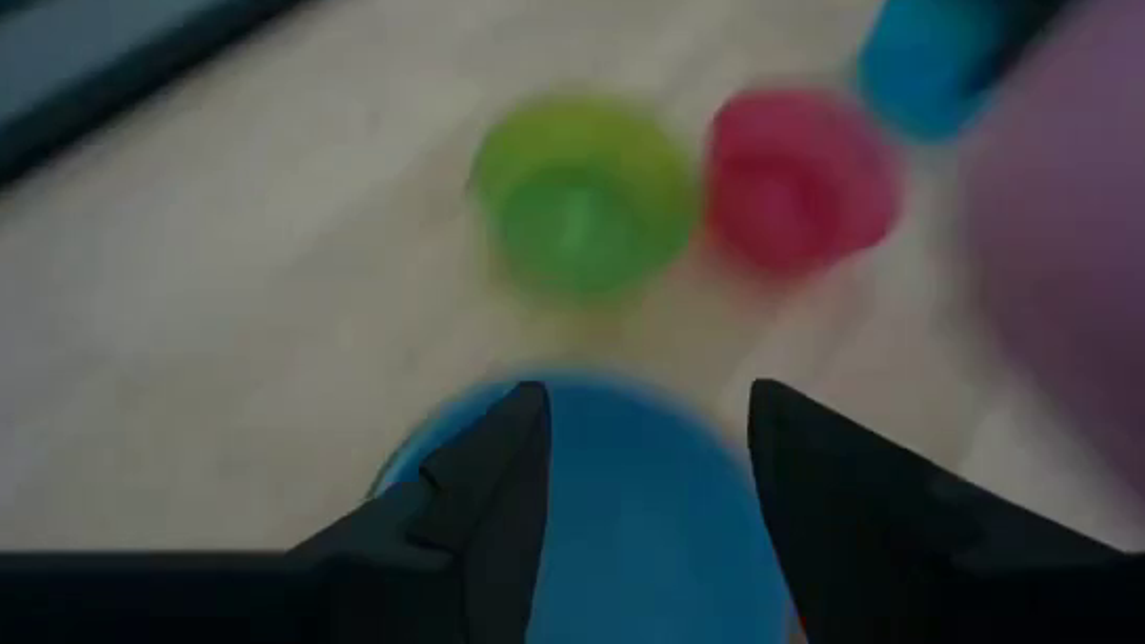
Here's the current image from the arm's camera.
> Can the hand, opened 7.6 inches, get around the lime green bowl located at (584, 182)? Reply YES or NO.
YES
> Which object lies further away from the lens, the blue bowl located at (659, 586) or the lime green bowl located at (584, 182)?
the lime green bowl
